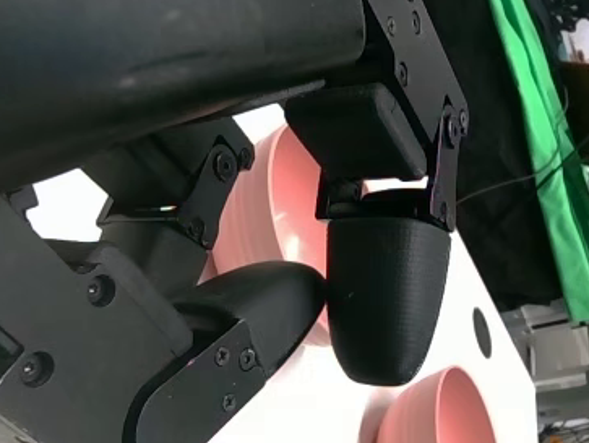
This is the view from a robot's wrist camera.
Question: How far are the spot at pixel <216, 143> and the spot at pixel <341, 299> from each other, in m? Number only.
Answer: 0.041

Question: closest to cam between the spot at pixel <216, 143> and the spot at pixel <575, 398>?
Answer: spot at pixel <216, 143>

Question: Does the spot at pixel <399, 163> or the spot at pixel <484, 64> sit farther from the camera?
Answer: spot at pixel <484, 64>

